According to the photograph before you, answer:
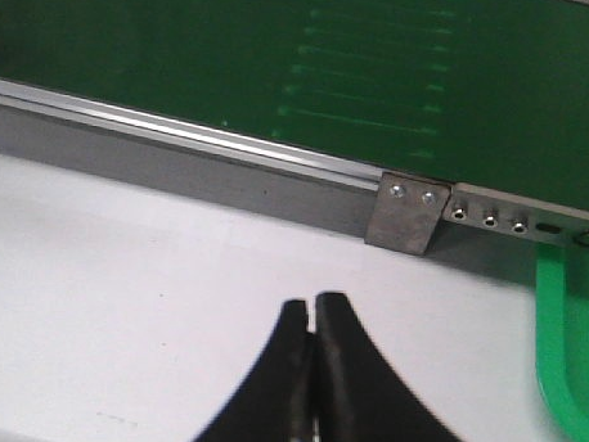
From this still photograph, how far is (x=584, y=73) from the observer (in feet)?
1.106

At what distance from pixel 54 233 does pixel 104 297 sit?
0.162 ft

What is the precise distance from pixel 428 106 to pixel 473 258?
0.094m

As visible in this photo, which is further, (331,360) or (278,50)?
(278,50)

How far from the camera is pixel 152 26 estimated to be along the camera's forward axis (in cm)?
33.7

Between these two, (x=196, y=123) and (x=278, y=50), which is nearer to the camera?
(x=196, y=123)

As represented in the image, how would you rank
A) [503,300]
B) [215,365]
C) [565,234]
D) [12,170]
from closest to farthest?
[565,234] → [215,365] → [503,300] → [12,170]

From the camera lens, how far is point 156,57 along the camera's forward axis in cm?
32.6

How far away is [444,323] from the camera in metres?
0.339

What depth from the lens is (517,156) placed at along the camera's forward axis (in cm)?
30.8

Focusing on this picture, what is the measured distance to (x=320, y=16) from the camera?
349mm

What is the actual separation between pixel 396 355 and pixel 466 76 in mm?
151

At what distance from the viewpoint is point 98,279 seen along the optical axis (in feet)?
1.116

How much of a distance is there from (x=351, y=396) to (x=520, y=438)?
10.45 inches

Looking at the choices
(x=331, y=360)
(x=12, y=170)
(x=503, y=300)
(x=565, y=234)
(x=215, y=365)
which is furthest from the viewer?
(x=12, y=170)

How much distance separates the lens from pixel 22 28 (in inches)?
12.99

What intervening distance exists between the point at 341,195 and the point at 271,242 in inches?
2.11

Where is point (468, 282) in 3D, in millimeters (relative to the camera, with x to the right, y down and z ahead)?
(96, 33, 352)

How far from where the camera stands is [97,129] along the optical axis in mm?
325

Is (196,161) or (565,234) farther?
(196,161)

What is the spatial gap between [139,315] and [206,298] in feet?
0.113

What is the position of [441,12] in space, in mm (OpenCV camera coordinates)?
(85, -120, 356)

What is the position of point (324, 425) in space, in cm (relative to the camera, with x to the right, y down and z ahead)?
(0.4, 2.9, 9.2)
